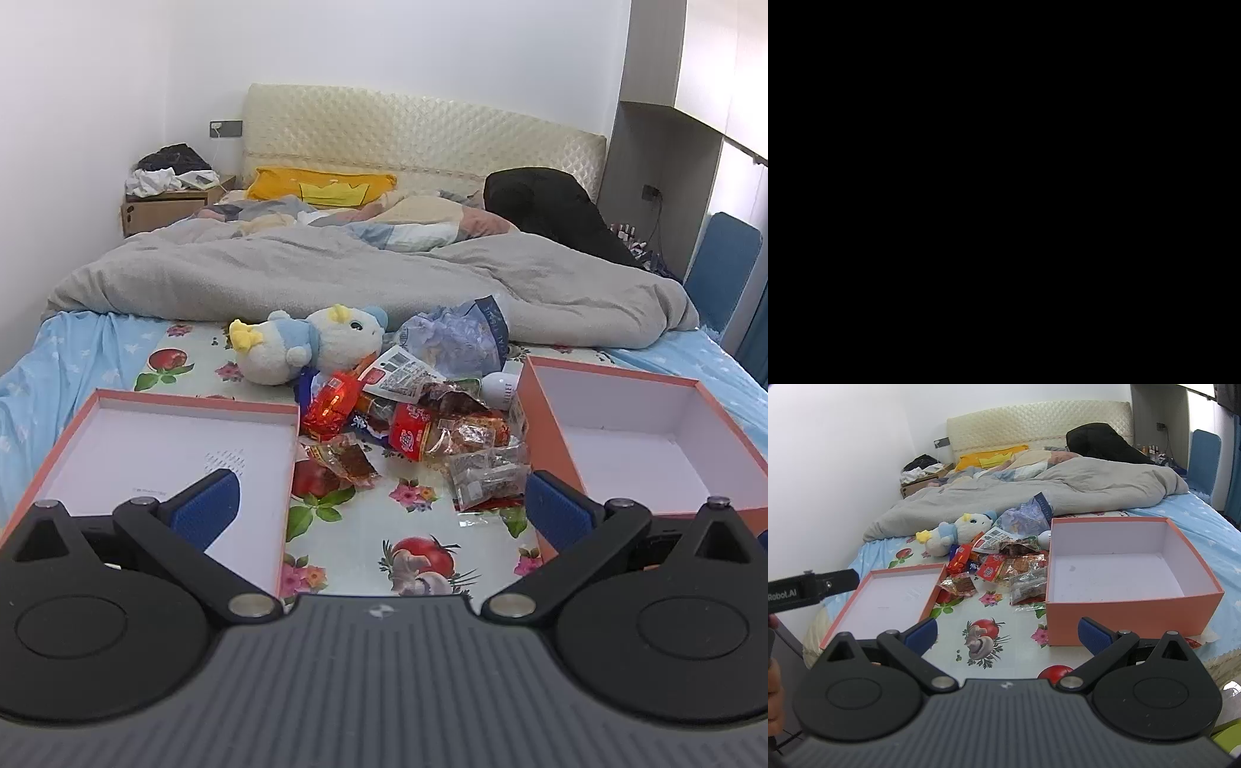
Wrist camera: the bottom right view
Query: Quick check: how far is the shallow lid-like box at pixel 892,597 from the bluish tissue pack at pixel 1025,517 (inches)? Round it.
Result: 19 in
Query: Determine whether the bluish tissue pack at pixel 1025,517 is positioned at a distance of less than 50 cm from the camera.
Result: Nope
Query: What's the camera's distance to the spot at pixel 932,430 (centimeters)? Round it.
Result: 191 cm
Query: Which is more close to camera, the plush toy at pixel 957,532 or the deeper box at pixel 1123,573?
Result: The deeper box
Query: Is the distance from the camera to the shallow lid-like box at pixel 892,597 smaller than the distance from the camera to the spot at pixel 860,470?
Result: Yep
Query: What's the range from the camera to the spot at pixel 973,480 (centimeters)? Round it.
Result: 110 cm
